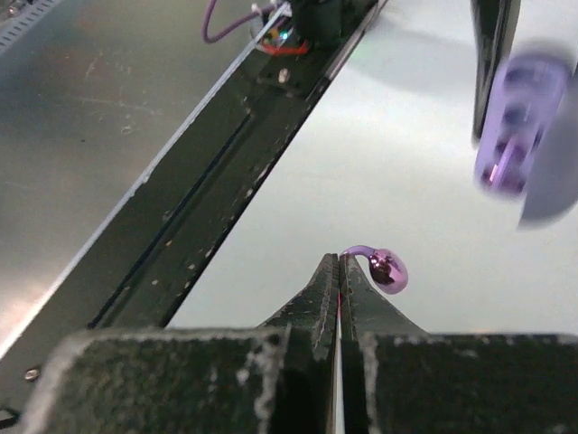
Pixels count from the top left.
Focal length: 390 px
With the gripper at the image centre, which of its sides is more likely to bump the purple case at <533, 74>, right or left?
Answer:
right
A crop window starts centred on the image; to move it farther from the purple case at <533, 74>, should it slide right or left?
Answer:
left
